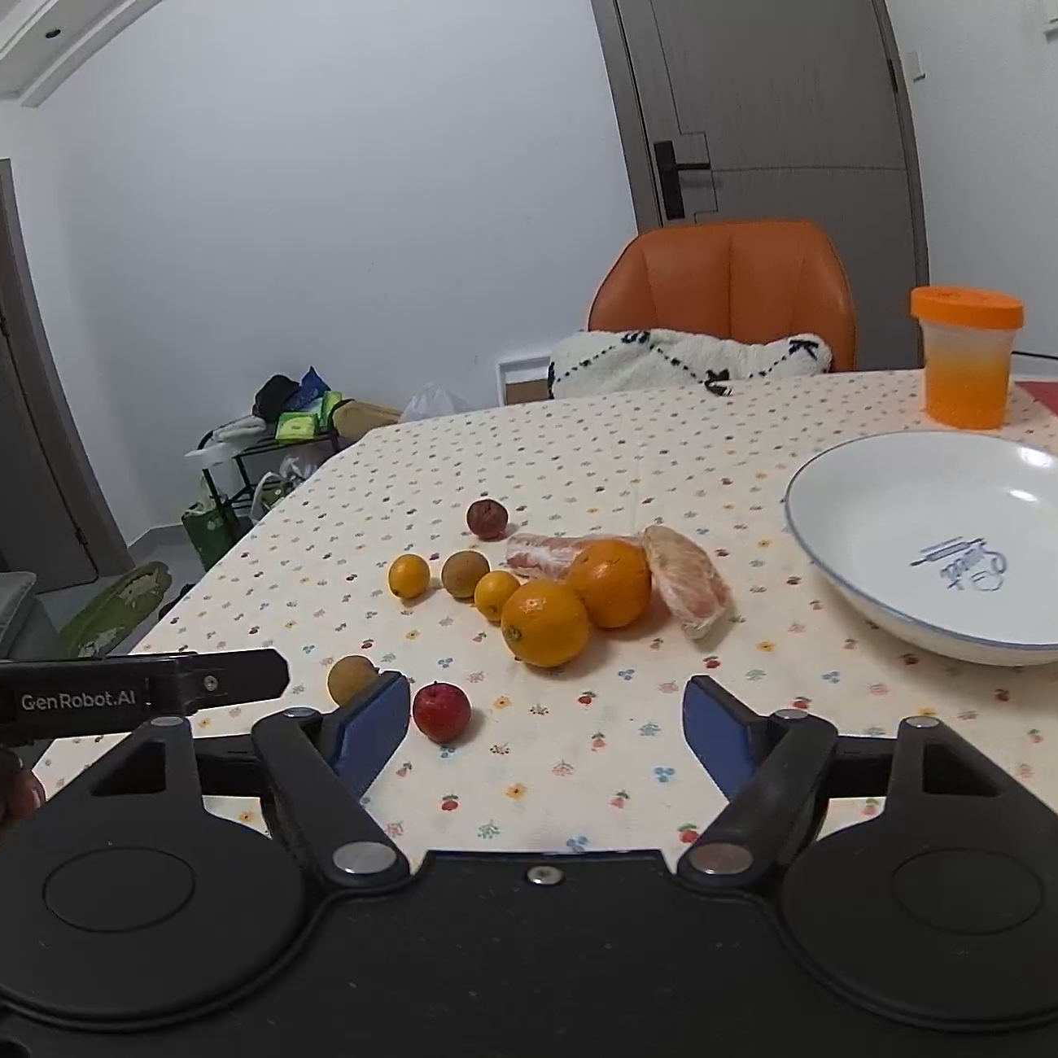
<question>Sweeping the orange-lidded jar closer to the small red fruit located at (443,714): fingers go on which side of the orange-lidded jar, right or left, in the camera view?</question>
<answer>Right</answer>
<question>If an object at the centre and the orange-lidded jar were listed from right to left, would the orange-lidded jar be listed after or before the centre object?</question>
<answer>Before</answer>
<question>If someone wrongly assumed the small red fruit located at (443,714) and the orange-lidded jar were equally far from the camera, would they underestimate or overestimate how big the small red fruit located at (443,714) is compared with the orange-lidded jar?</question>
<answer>Overestimate</answer>
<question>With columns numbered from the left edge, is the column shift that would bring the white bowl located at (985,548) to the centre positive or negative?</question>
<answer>Negative</answer>
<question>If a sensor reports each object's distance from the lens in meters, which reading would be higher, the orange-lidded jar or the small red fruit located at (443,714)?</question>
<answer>The orange-lidded jar</answer>
